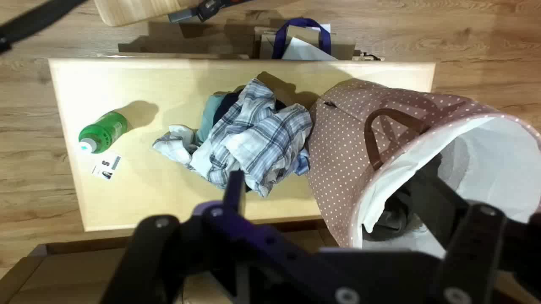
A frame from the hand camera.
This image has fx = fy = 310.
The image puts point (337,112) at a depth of 0.773 metres.
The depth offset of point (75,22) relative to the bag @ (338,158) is 0.515 metres.
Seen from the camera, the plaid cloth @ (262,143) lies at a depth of 0.731 metres.
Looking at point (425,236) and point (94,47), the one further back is point (94,47).
